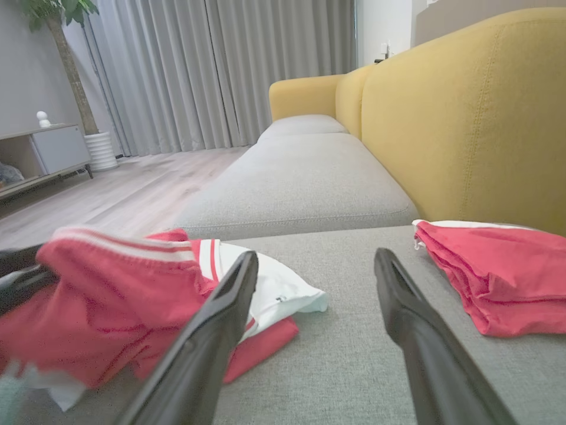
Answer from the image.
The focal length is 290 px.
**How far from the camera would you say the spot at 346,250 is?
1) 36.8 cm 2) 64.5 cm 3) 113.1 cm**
1) 36.8 cm

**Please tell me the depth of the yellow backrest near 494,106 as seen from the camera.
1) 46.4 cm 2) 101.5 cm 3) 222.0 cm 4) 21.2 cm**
1) 46.4 cm

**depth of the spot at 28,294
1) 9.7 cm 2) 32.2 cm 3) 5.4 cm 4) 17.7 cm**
4) 17.7 cm

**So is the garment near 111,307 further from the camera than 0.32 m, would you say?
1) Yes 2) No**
2) No

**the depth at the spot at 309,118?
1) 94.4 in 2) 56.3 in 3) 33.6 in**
1) 94.4 in

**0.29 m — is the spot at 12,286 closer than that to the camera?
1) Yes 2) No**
1) Yes

